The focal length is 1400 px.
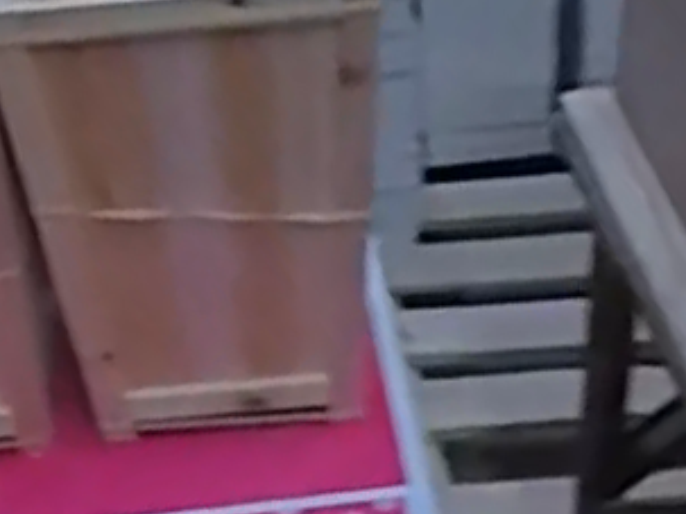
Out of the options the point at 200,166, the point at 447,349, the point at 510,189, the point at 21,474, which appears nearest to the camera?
the point at 200,166

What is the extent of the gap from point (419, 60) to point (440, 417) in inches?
18.53

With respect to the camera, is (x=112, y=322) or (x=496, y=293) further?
(x=496, y=293)

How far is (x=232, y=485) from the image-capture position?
1.03 m

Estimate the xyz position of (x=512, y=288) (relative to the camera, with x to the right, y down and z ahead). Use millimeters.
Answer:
(214, 40, 1785)

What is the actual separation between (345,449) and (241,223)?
199mm

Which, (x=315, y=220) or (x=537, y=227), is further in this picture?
(x=537, y=227)

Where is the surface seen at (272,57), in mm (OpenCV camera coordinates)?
(-43, -122, 865)

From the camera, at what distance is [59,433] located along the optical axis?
105.6 cm

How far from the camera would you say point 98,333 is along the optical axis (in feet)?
3.31

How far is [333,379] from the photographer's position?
41.79 inches

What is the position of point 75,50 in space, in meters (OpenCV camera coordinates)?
(-0.160, -0.123, 0.835)

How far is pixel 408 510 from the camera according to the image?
3.281 ft

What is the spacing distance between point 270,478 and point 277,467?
0.45 inches

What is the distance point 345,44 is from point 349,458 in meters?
0.33

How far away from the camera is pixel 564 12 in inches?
72.89

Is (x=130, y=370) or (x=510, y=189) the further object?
(x=510, y=189)

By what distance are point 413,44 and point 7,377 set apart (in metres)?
0.89

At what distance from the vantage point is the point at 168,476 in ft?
3.41

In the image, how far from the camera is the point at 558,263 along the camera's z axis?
1.80 meters

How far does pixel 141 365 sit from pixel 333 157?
227 mm

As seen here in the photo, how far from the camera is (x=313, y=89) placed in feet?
2.90

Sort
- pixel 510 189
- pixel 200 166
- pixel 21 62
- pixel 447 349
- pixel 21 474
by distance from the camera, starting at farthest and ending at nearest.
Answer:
pixel 510 189, pixel 447 349, pixel 21 474, pixel 200 166, pixel 21 62
